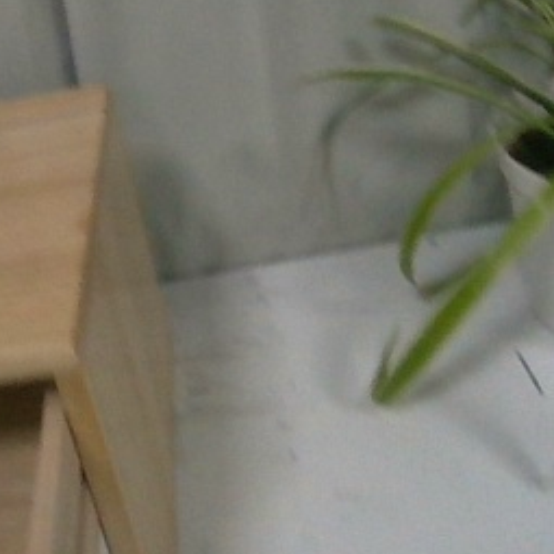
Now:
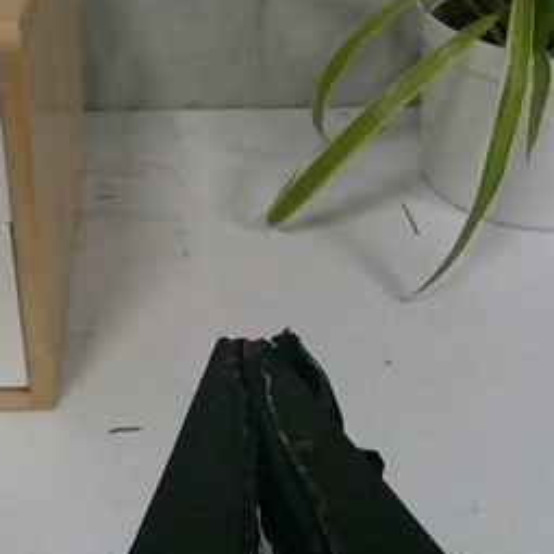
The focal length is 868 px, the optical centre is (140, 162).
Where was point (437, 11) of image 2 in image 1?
[516, 147]
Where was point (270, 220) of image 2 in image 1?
[376, 397]
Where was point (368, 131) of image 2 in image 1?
[467, 308]
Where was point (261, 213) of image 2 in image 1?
[365, 388]
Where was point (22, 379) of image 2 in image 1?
out of view
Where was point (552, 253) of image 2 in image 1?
out of view
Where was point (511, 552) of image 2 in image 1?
out of view
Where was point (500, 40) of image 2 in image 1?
out of view
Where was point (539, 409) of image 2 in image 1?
out of view
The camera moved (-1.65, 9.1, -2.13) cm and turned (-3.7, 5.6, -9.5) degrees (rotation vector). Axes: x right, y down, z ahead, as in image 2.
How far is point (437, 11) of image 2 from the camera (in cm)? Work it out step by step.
In image 1: (516, 147)
Lens distortion: small
Corrected for the turn = (516, 147) rotated by (3.7, -5.6, 9.5) degrees = (422, 146)
Disparity in y = 146 - 11 = 135 px
Pixels from centre = 146 - 162 = -16 px
Depth = (focal length * move down - pixels from centre * move ahead) / disparity = (868 * 9.1 - (-16) * (-2.13)) / 135 = (7898.8 - 34.08) / 135 = 7864.72 / 135 = 58.3 cm
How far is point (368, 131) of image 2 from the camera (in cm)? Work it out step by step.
In image 1: (467, 308)
Lens distortion: small
Corrected for the turn = (467, 308) rotated by (3.7, -5.6, 9.5) degrees = (348, 291)
Disparity in y = 291 - 131 = 160 px
Pixels from centre = 291 - 162 = 129 px
Depth = (focal length * move down - pixels from centre * move ahead) / disparity = (868 * 9.1 - 129 * (-2.13)) / 160 = (7898.8 - (-274.77)) / 160 = 8173.57 / 160 = 51.1 cm
